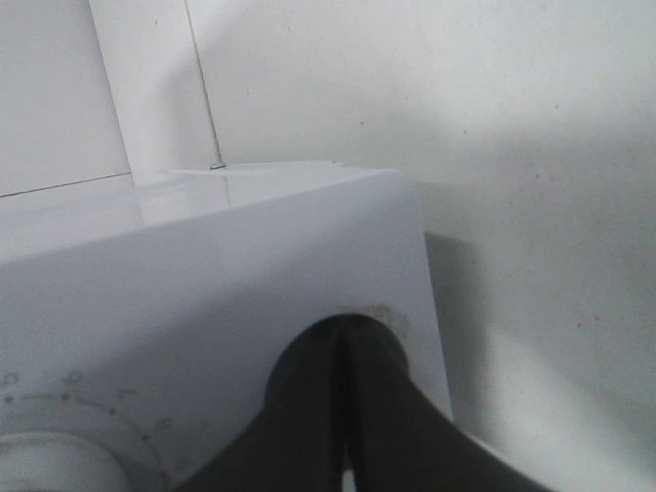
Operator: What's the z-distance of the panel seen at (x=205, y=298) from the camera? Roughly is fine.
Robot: The camera is 10 centimeters from the panel seen at (x=205, y=298).
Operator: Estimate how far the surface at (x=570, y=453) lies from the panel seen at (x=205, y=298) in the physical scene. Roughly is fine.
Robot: I get 9 centimeters.
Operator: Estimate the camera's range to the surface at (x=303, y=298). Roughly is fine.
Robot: Roughly 10 centimeters.
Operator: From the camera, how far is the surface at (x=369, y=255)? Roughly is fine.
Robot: 11 centimeters from the camera.
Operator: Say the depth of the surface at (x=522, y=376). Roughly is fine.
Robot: Roughly 12 centimeters from the viewpoint.
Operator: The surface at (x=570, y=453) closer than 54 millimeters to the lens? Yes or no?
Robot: no
